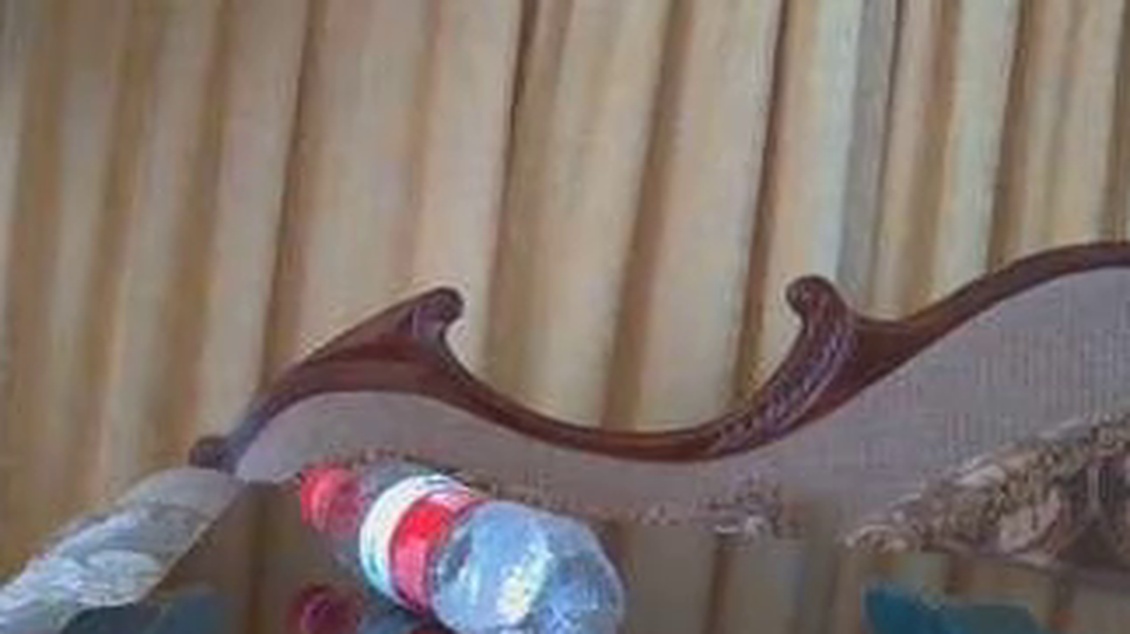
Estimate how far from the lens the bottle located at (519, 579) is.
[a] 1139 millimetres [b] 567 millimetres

[b]

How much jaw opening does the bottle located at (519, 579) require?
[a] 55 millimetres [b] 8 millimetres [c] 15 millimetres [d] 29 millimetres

[a]

